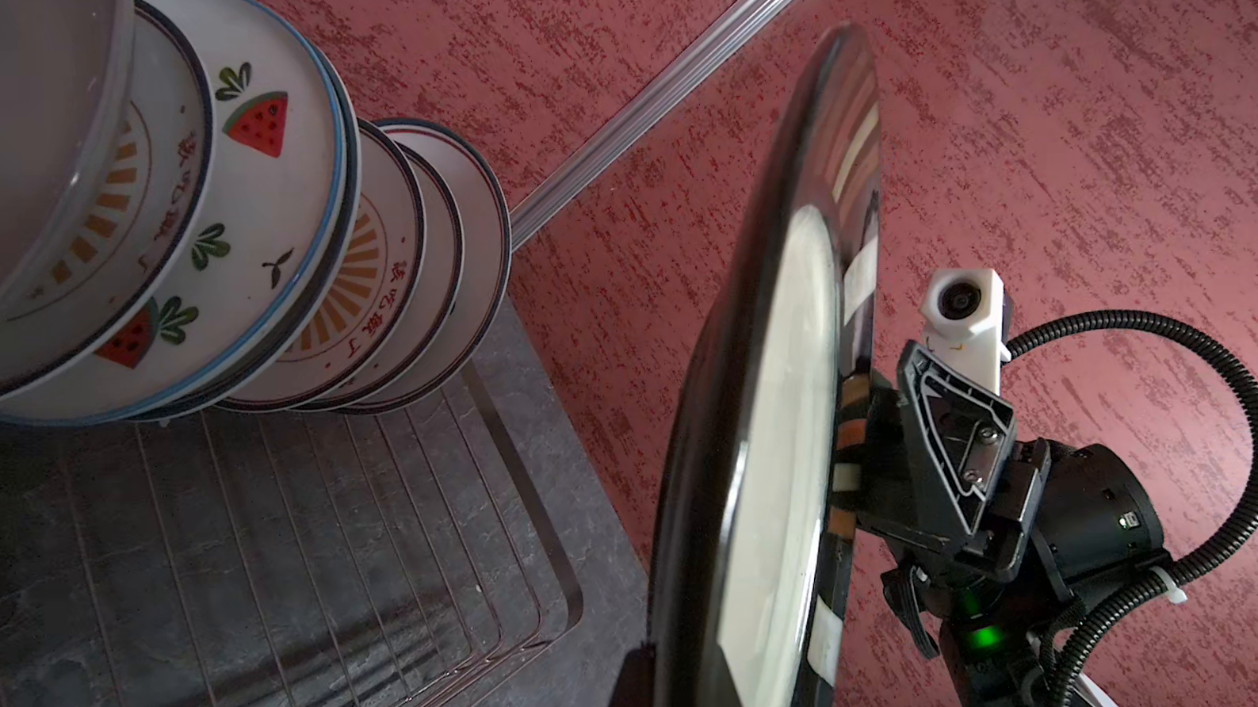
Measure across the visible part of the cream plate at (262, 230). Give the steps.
Physical size ≈ 18.9 cm
Edge pixels: (128, 417), (271, 12)
Size in pixels = √((271 - 128)² + (417 - 12)²) = 430 px
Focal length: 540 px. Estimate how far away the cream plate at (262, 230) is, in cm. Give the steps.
Distance = focal length × physical size / size in pixels = 540 × 18.9 / 430 = 23.7 cm
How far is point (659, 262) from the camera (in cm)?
78.1
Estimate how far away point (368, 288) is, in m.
0.322
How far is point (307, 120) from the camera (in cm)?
25.6
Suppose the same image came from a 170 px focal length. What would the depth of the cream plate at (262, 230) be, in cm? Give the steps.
Distance = focal length × physical size / size in pixels = 170 × 18.9 / 430 = 7.5 cm
